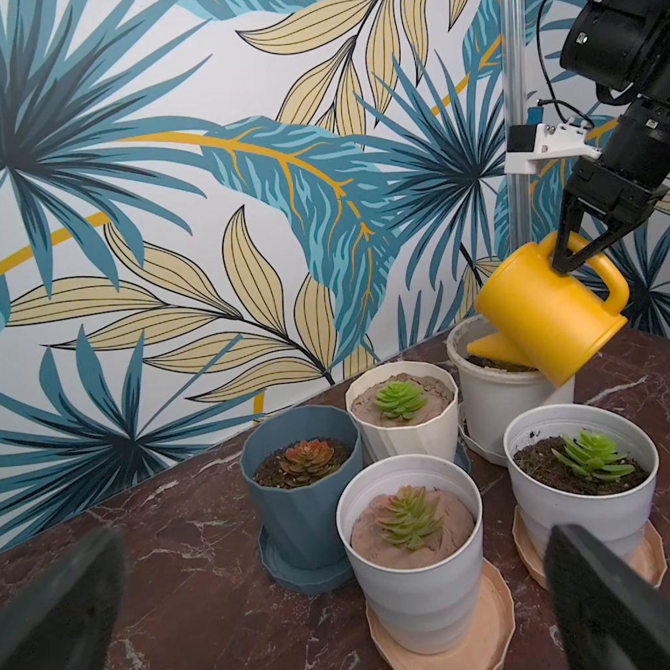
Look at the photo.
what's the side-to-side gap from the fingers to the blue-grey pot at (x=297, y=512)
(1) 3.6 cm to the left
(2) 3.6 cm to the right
1
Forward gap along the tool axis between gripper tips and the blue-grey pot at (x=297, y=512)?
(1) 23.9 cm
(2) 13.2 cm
1
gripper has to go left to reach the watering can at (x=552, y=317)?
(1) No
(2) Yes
1
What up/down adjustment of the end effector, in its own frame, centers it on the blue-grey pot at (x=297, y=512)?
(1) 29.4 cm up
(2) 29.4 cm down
2
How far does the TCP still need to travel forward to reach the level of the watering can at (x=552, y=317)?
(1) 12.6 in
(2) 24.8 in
1
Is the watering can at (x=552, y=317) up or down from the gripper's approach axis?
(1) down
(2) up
1
